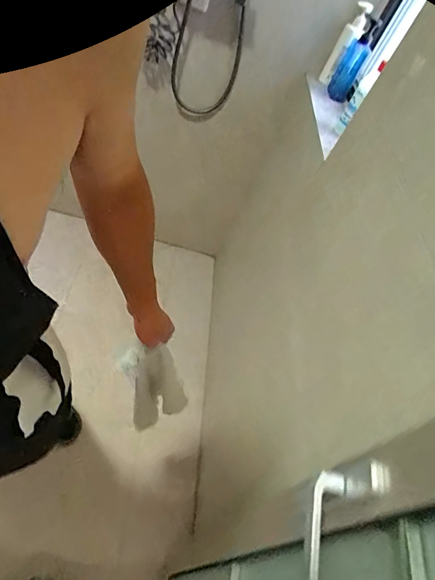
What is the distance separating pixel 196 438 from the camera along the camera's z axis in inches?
55.49

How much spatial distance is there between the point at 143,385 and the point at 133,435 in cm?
65.9

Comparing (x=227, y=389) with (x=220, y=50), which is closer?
(x=220, y=50)

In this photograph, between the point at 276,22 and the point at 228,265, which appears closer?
the point at 276,22

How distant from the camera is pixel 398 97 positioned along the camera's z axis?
2.389ft

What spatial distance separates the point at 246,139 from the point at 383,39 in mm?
489

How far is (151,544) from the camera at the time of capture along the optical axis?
1190 mm

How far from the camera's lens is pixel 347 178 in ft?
2.949

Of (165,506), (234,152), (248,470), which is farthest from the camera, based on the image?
(234,152)

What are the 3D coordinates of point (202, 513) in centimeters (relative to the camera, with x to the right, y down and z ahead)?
(-4.7, 68.5, 122.8)

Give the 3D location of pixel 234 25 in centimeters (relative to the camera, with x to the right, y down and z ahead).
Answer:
(5.1, -79.1, 119.8)

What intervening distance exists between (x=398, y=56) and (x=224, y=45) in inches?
24.75

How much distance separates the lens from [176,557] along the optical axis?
3.828 feet

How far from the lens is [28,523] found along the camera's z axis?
3.830 ft

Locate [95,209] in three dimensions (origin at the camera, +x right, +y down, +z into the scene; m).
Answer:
(-0.155, -0.102, 0.507)

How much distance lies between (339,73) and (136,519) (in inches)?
59.24

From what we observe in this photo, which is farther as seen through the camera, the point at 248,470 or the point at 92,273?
the point at 92,273

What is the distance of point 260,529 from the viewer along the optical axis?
40.92 inches

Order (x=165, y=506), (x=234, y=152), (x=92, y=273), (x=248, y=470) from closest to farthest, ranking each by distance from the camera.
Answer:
(x=248, y=470)
(x=165, y=506)
(x=234, y=152)
(x=92, y=273)

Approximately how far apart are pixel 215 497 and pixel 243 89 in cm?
129.2

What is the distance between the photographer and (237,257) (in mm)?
1683

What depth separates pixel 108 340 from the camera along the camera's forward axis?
5.074 feet

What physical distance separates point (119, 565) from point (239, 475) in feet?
1.403
